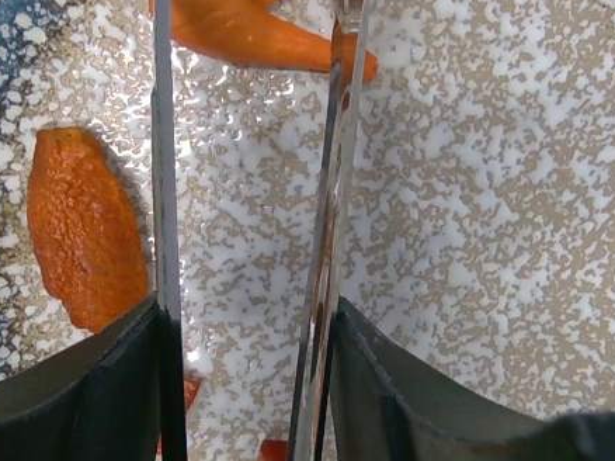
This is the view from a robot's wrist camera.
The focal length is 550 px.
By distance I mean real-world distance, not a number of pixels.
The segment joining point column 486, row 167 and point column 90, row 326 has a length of 6 inches.
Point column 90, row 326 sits 7 inches from the camera.
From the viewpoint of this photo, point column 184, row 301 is 7 inches away.
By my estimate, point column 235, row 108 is 7 inches from the camera.
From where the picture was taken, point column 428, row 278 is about 8 inches away.
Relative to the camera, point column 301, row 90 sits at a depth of 7 inches.
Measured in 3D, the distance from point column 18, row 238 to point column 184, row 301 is 2 inches.
